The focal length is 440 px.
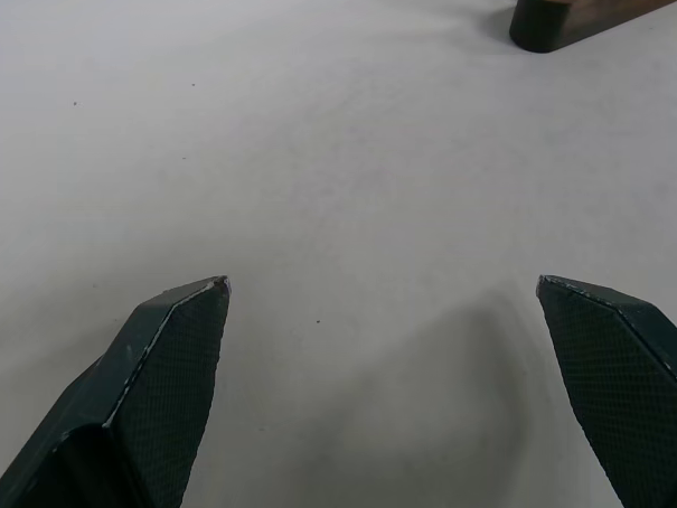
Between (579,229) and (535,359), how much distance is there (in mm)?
48

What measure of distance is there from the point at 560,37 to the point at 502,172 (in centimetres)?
8.4

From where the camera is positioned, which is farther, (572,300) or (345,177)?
(345,177)

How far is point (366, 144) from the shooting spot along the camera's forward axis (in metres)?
0.16

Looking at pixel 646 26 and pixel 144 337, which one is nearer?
pixel 144 337

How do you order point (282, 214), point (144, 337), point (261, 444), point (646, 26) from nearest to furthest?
point (144, 337) → point (261, 444) → point (282, 214) → point (646, 26)

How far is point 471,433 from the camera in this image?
10.0cm

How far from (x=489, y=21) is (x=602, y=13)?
4.7 cm

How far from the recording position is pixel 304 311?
11.9 cm

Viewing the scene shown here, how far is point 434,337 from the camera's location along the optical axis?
0.375 feet

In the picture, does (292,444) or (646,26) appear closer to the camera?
(292,444)

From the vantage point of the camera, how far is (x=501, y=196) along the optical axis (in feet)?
0.46

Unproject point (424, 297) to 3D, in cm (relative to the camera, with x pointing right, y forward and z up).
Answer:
(2.4, 12.1, -1.2)

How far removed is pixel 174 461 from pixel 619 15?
240 millimetres

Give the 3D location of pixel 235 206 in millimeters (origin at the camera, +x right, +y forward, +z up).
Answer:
(-33, 143, 15)

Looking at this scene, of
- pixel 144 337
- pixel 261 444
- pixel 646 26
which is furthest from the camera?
pixel 646 26

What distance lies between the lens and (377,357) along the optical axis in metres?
0.11

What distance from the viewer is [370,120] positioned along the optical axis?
0.17 meters

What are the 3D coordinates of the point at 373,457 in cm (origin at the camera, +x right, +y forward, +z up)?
(0.8, 9.8, -4.5)

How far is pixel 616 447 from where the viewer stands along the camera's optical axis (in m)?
0.07

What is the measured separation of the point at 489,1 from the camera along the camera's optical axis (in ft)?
0.71

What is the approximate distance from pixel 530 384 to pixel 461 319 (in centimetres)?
2.3
